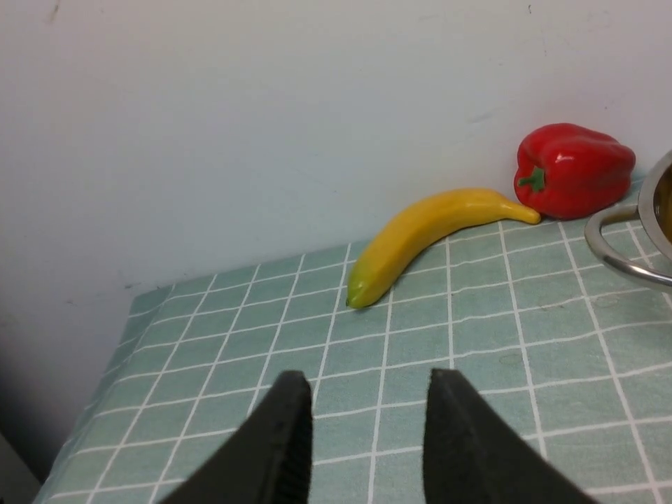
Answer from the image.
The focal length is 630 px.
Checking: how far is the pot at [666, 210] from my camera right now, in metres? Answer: Approximately 0.391 m.
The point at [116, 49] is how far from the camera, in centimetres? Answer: Approximately 52.6 cm.
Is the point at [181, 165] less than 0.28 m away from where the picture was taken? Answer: No.
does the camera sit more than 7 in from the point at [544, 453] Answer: Yes.
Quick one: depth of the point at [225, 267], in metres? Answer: Approximately 0.634 m.
